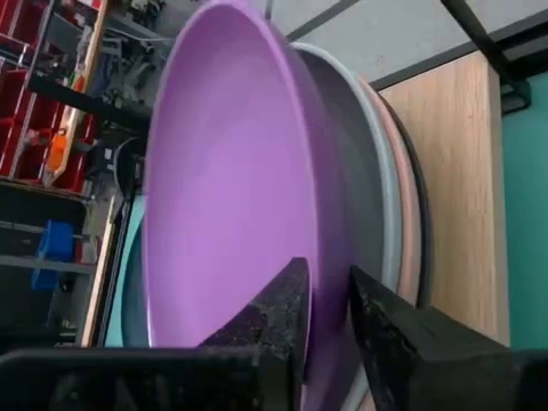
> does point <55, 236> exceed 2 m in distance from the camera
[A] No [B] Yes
B
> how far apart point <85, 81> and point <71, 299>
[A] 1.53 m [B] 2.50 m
A
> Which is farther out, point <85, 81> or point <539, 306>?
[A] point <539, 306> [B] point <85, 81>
B
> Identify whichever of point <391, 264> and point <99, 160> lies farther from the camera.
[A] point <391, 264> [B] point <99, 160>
B
